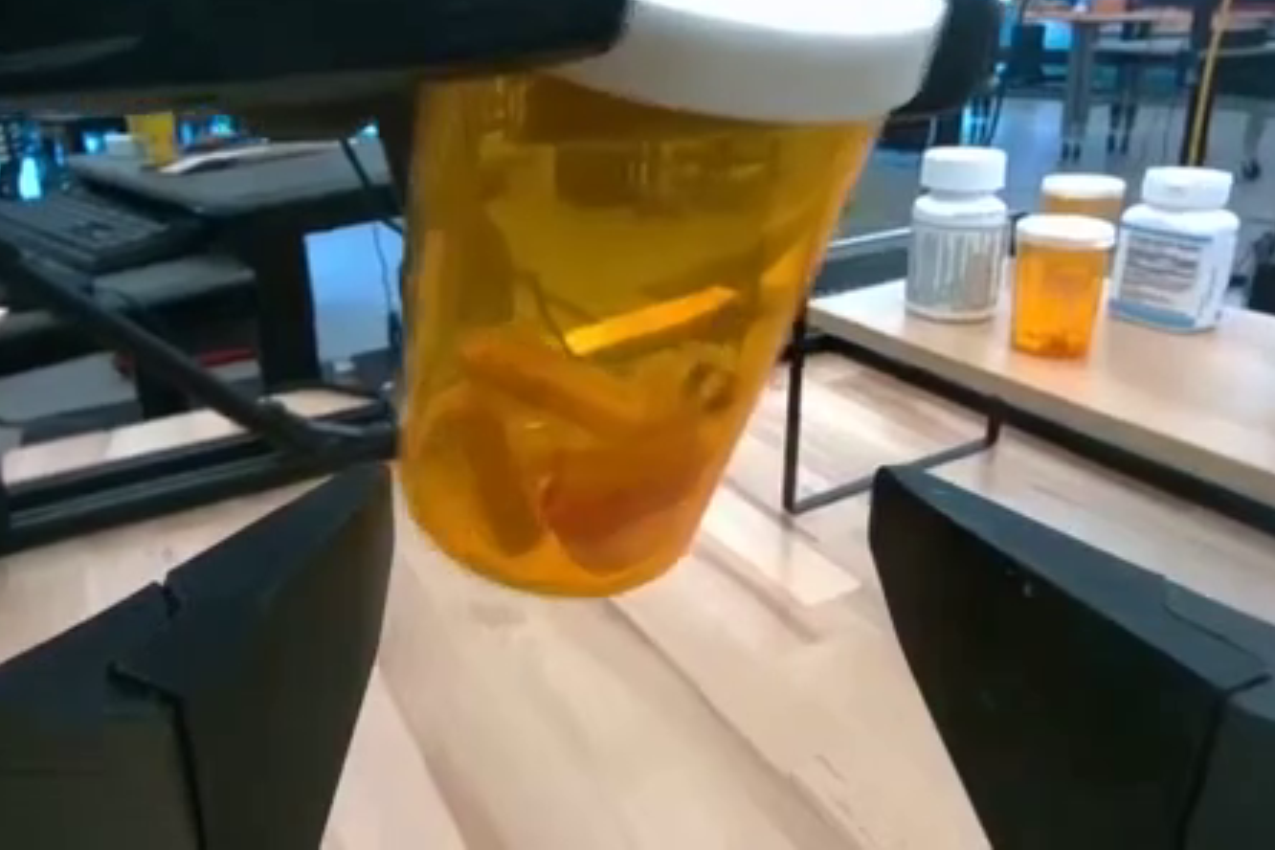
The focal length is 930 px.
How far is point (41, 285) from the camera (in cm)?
59.0
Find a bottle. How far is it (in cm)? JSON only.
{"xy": [1178, 231], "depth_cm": 48.6}
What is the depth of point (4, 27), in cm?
8.9
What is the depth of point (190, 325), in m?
1.02
